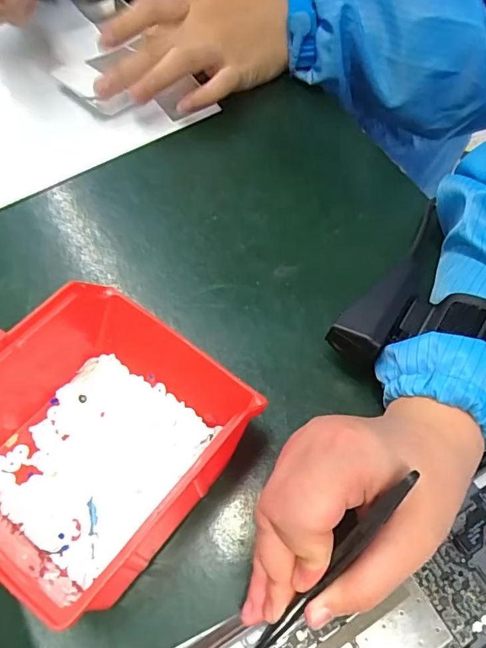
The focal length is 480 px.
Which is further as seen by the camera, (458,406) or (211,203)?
(211,203)

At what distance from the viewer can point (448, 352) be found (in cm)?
23.0

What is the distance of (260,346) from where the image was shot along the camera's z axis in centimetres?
30.6

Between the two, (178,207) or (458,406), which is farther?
(178,207)

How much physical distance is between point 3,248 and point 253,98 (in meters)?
0.226

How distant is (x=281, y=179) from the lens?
37.8cm

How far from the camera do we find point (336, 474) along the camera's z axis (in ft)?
0.579

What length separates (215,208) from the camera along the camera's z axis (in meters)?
0.364

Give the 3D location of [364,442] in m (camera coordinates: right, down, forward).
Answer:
(0.048, 0.047, 0.184)

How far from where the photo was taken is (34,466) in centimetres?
26.9

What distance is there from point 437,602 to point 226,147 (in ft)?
1.113

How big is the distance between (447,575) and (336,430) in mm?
101

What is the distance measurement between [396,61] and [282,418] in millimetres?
313

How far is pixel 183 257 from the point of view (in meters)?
0.343

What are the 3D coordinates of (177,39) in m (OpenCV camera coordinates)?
(-0.046, -0.203, 0.370)

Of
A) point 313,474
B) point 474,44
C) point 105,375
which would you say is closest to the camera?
point 313,474

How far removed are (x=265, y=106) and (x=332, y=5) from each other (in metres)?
0.082

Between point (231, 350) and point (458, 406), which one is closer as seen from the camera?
point (458, 406)

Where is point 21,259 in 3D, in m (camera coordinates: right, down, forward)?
(-0.152, -0.043, 0.348)

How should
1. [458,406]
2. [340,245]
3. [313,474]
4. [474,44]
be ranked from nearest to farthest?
[313,474]
[458,406]
[340,245]
[474,44]

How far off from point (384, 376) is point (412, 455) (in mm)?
71

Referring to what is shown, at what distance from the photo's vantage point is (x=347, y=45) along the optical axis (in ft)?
1.305

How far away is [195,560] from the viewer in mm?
245
